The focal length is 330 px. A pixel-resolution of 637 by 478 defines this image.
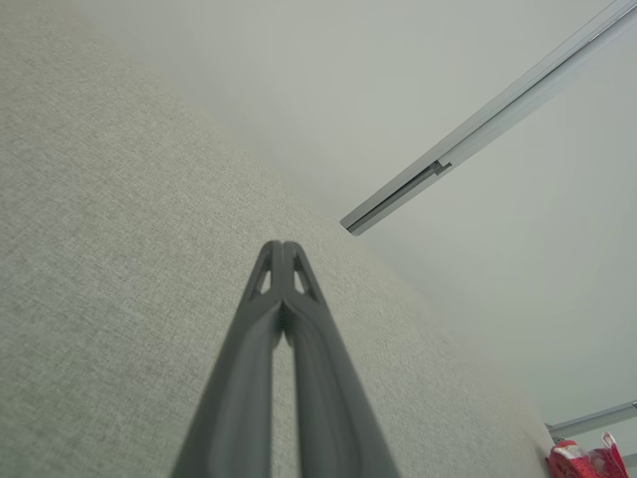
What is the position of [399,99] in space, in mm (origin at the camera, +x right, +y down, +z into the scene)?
(155, -270, 635)

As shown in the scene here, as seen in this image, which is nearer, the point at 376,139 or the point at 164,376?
the point at 164,376

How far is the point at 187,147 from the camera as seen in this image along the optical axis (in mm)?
295

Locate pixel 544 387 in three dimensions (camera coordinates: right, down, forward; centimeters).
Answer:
(71.9, 47.3, 109.2)

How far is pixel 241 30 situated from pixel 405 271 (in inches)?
26.18

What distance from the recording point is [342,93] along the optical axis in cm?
63.3

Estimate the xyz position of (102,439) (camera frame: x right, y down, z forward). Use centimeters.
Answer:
(-9.1, 8.5, 13.0)

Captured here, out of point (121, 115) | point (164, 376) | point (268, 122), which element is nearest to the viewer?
point (164, 376)

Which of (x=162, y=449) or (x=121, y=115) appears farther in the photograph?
(x=121, y=115)

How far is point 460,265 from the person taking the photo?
33.47 inches

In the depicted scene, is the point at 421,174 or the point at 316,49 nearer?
the point at 316,49

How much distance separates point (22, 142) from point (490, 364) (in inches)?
24.81

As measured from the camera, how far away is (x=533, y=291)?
2.886 ft

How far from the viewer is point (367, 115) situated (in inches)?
25.76

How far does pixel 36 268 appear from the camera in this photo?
0.144 m

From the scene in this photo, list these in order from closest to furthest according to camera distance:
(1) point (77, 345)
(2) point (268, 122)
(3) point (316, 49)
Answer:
(1) point (77, 345), (3) point (316, 49), (2) point (268, 122)

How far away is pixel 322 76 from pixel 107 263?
0.565m

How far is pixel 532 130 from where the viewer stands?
2.154 ft

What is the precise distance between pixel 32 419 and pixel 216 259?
13.6 centimetres

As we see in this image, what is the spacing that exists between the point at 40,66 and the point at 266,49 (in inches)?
17.67

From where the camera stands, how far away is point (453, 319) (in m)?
0.957

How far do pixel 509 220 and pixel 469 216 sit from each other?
0.088 metres

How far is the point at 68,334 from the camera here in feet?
0.460
